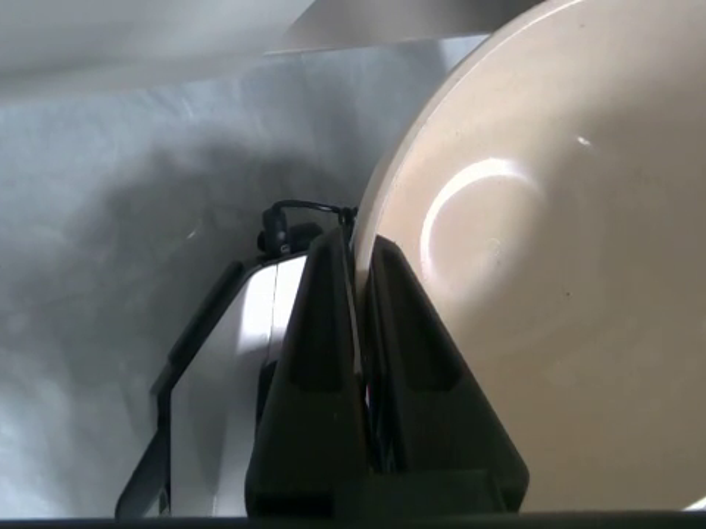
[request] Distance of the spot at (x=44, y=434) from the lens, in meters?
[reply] About 0.59 m.
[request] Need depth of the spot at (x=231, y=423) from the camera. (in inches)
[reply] About 19 in.
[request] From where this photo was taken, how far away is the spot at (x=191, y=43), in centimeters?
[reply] About 42 cm.
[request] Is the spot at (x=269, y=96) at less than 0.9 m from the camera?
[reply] Yes.
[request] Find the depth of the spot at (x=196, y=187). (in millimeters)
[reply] About 618 mm.
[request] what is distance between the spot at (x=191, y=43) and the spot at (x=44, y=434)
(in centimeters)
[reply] About 52 cm.
